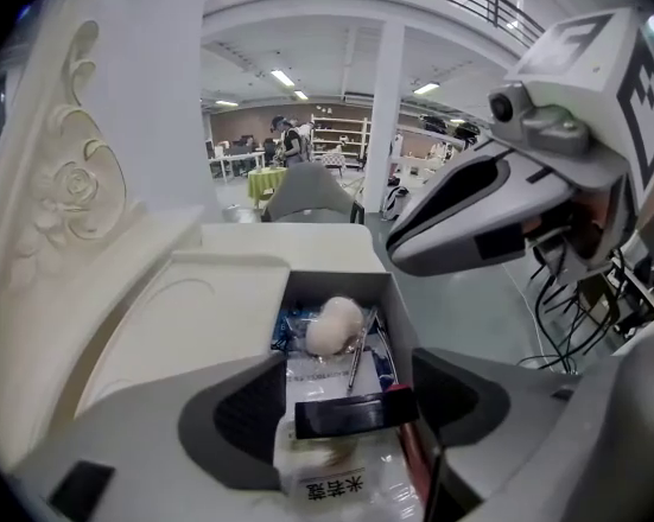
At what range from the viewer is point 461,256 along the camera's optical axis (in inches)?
2.94

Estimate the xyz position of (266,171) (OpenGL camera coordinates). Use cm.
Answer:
(-88.7, 129.6, -239.8)

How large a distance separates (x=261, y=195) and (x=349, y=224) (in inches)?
99.78

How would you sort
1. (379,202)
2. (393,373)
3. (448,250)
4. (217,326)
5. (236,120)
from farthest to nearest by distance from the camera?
(236,120), (379,202), (393,373), (217,326), (448,250)

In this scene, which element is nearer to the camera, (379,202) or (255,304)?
(255,304)

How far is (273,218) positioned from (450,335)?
130.5 centimetres

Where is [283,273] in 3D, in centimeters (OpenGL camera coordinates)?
(-4.0, -1.1, -16.1)

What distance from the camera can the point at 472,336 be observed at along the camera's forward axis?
95.3 cm

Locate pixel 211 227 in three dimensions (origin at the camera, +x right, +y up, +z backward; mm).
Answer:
(-277, 82, -392)

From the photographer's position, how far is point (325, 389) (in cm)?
12.7

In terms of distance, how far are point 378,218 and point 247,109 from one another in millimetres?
4048

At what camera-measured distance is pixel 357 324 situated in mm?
152

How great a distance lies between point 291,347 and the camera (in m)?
0.14

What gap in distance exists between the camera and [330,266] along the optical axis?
0.905ft

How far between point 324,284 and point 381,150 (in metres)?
2.22

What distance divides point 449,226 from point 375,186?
2.31 m

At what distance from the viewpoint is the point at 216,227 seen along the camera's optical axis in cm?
39.0

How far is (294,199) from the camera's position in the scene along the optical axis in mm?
946

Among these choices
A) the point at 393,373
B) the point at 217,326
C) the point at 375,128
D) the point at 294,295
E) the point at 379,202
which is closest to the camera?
the point at 217,326

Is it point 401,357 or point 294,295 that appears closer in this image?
point 401,357

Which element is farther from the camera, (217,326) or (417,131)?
(417,131)

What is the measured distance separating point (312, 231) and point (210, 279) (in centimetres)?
23.7

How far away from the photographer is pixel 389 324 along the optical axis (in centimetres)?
16.5
